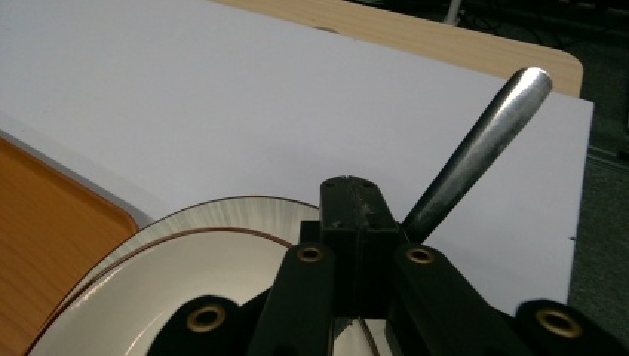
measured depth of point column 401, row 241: 78 millimetres
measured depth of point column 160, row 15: 345 millimetres
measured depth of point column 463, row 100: 254 millimetres
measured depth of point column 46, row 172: 223 millimetres
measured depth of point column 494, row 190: 207 millimetres
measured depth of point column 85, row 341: 107 millimetres
